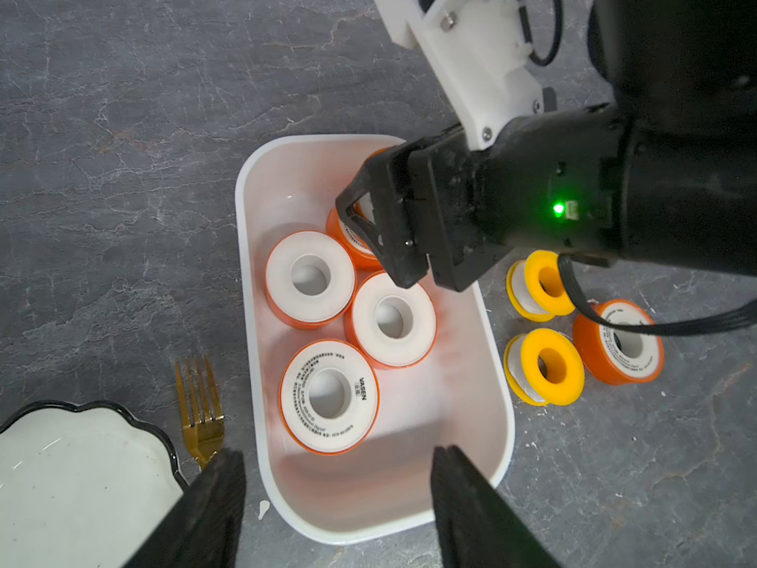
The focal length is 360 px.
**Should a person facing the camera turn left to look at the gold fork at (200, 406)? Format: JSON**
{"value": "no"}

**A graduated filter darkens the photo progressively toward its top edge. Which of the gold fork at (200, 406) or the blank roll at (310, 280) gets darkened more? Format: JSON**
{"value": "the blank roll"}

**If the robot shifts sideways to the camera's left, does it go away from or toward the white dish at (46, 489)? Format: JSON**
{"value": "toward"}

**Would cropping away the right half of the photo leave the gold fork at (200, 406) in it? Format: JSON**
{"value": "yes"}

